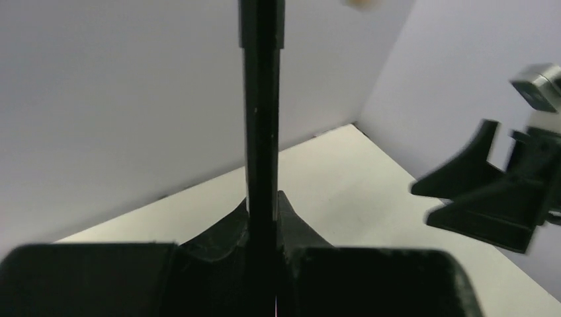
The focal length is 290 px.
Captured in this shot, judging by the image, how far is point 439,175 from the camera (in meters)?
0.34

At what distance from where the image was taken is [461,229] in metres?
0.27

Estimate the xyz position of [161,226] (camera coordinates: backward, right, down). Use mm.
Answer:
(-536, -220, 120)

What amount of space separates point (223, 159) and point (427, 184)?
418 millimetres

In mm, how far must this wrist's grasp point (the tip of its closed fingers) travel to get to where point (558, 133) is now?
285

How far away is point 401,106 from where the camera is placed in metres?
0.79

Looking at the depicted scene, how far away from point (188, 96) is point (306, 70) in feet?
0.86

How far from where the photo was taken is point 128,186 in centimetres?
51.2

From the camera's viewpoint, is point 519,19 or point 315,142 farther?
point 315,142

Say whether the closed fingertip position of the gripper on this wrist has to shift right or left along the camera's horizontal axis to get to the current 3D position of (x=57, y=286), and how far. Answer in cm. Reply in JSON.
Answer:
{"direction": "left", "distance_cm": 1.9}

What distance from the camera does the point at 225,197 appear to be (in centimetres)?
60.9

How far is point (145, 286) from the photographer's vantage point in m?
0.03

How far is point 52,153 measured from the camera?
0.38m

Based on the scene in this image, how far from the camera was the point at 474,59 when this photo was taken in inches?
24.18

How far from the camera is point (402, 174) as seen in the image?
76.9 cm

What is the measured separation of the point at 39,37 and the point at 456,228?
0.46 m

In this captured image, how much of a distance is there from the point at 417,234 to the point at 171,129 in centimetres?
56.0

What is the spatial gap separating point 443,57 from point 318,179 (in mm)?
409

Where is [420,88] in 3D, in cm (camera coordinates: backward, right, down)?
(-73.0, 36.3, -19.0)

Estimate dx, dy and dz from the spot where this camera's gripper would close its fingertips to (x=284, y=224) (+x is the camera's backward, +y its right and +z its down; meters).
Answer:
(0.055, 0.007, 0.004)

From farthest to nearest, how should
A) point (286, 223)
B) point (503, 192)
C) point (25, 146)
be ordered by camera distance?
1. point (25, 146)
2. point (503, 192)
3. point (286, 223)

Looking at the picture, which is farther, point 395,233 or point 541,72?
point 395,233

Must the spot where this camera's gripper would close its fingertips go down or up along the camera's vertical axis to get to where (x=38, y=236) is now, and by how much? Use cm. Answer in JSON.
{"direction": "down", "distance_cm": 10.3}

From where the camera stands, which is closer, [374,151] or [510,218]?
[510,218]

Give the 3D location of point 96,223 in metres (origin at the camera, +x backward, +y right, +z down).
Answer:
(-0.520, -0.335, 0.113)

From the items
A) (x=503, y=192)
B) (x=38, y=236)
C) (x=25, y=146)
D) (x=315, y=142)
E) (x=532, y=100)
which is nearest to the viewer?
(x=503, y=192)

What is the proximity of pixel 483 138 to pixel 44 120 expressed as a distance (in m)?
0.52
